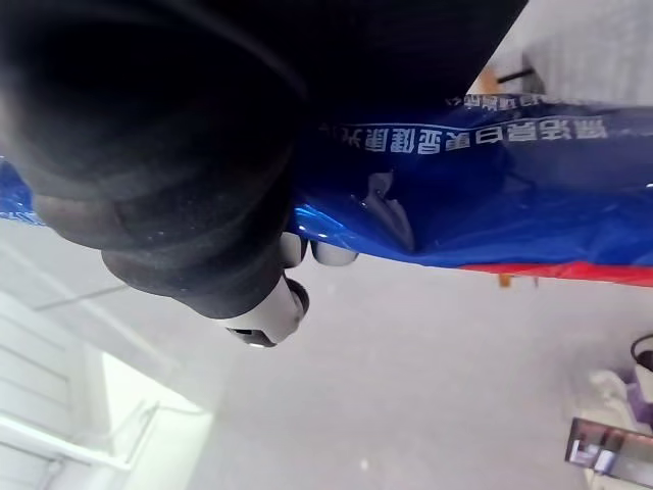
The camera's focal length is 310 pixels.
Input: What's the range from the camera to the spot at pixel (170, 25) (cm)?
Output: 4.2
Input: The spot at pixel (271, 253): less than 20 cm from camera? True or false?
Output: true
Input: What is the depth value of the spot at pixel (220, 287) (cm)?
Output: 8.3
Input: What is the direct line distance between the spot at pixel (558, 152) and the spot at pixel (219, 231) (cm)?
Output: 10.3
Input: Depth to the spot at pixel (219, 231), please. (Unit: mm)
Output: 71
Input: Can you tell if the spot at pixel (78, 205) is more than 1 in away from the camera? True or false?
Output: true
